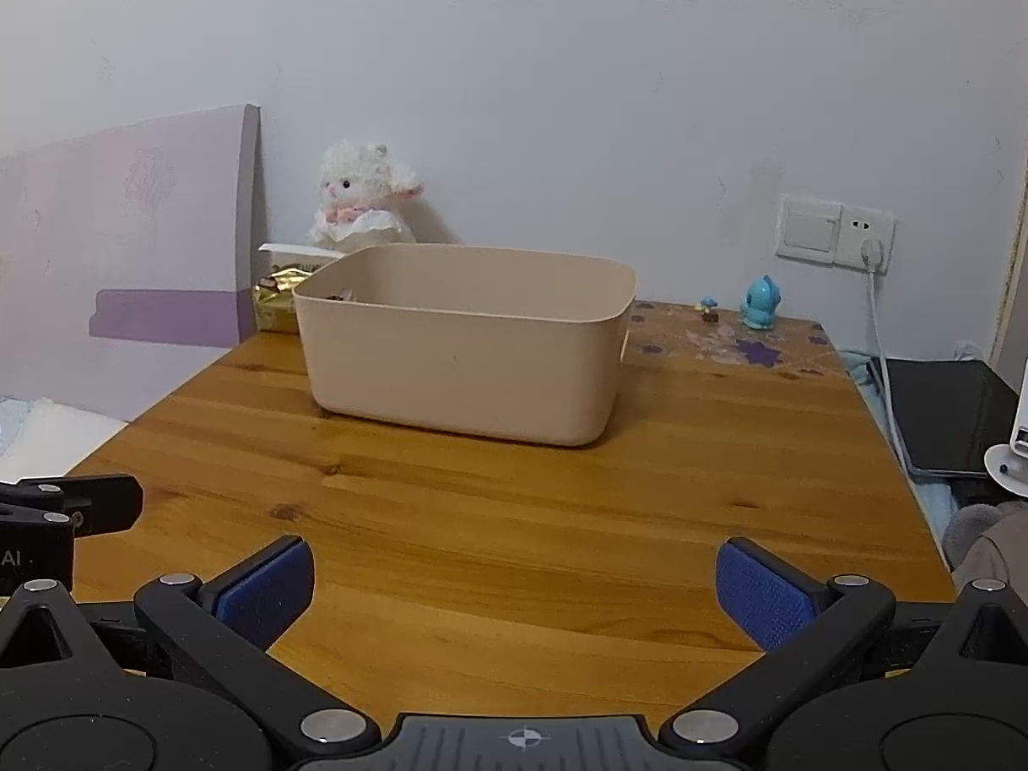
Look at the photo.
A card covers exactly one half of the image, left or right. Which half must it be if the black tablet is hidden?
right
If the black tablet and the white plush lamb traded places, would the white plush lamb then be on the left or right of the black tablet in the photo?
right
